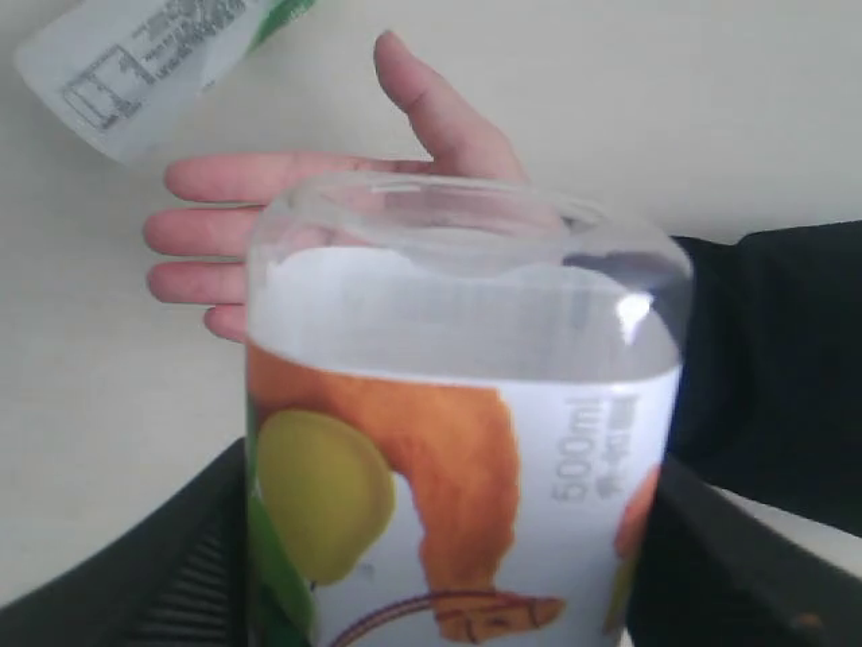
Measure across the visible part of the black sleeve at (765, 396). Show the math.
Physical span ≈ 10.5 cm
Opposite edges: (765, 233), (765, 502)
Span in pixels = 502 - 233 = 269 px
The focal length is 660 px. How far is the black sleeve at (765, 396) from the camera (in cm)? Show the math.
Depth = focal length · physical span / span in pixels = 660 · 10.5 / 269 = 25.8 cm
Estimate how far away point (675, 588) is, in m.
0.087
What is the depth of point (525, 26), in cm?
33.2
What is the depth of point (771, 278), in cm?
25.2
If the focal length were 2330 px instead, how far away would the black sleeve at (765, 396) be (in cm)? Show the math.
Depth = focal length · physical span / span in pixels = 2330 · 10.5 / 269 = 90.9 cm
